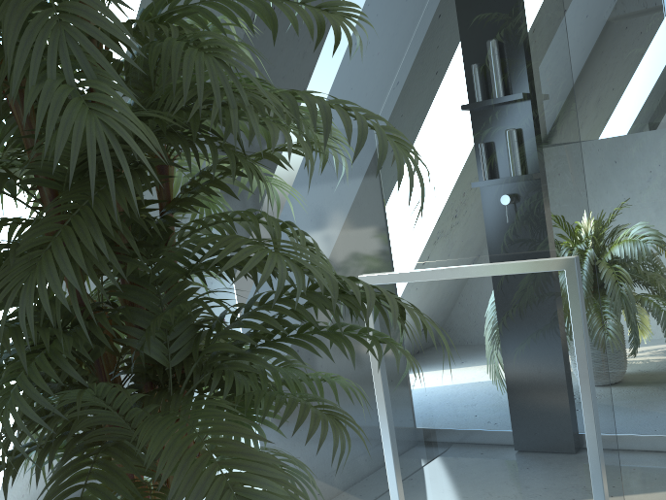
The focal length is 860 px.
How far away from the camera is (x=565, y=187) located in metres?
2.17

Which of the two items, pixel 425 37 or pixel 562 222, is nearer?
pixel 562 222

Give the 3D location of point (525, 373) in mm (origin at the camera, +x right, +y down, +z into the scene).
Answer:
(519, 332, 2298)

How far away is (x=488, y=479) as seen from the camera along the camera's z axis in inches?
94.6

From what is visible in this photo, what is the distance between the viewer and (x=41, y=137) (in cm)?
127

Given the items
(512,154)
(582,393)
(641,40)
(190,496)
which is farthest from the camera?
(641,40)

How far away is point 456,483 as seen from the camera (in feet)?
8.09

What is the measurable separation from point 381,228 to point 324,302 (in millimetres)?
1226

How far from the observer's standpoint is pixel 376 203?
8.21 feet

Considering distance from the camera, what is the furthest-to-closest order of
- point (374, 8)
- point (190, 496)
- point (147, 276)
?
1. point (374, 8)
2. point (147, 276)
3. point (190, 496)

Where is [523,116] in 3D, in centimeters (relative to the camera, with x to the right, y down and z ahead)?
(49, -34, 221)

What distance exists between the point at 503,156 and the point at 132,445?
132 centimetres

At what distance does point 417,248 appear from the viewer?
244 cm

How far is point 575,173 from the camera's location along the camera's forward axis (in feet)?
7.06

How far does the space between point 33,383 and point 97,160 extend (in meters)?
0.36

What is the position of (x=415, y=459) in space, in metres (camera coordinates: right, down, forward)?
(0.24, 0.62, 2.54)

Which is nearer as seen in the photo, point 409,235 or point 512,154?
point 512,154

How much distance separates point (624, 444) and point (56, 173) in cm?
258

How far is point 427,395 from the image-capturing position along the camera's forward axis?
248cm

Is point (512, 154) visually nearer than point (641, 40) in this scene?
Yes

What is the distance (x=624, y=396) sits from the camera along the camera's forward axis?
10.4 feet

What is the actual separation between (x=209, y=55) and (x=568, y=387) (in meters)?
1.52

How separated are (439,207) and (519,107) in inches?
14.0
